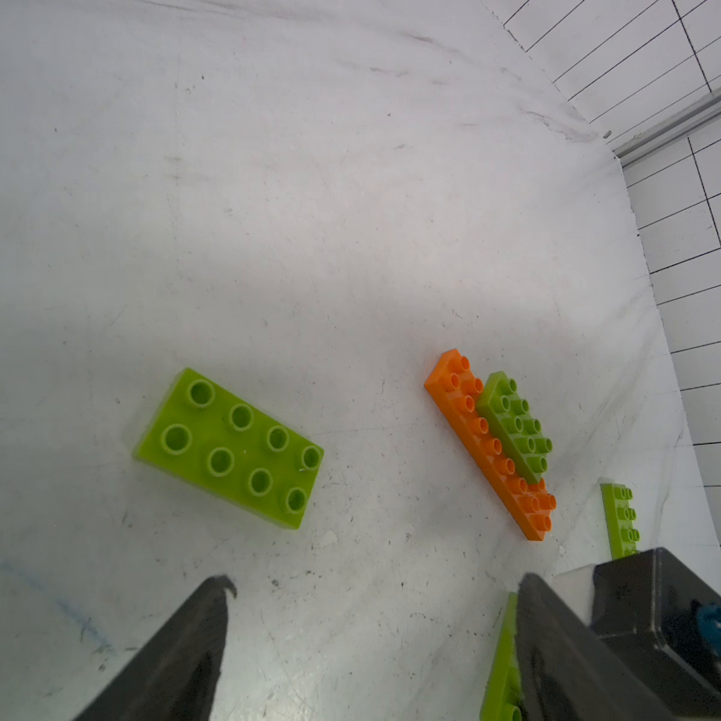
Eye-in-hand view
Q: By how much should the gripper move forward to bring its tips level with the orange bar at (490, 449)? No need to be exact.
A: About 131 millimeters
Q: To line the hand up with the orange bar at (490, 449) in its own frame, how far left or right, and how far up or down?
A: Right by 83 millimeters; down by 66 millimeters
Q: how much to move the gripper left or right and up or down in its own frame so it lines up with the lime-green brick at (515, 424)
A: Right by 100 millimeters; down by 55 millimeters
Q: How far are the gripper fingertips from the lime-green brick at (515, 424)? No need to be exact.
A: About 180 millimeters
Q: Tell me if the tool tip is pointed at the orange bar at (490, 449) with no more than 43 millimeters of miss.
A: No
